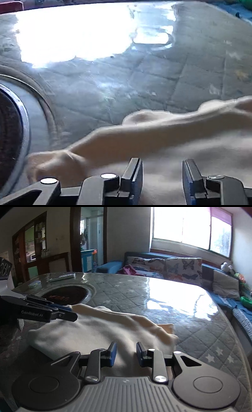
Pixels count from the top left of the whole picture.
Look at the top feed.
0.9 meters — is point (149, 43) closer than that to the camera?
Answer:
Yes
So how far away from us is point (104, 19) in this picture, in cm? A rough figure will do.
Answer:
Approx. 48 centimeters
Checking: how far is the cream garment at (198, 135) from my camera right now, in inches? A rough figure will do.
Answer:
Approx. 8 inches
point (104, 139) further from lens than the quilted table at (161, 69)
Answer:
No
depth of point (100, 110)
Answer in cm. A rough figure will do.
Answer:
Approx. 26 centimeters
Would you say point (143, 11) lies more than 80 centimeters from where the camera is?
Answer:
No
